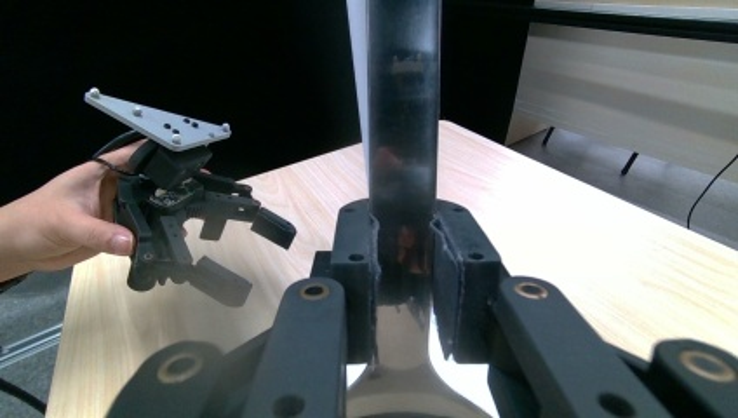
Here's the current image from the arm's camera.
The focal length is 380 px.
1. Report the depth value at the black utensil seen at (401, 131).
87 millimetres
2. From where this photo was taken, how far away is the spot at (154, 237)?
254 millimetres
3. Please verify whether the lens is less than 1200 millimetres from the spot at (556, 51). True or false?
False
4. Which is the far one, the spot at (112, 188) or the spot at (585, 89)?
The spot at (585, 89)
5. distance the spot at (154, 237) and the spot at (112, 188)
64 millimetres
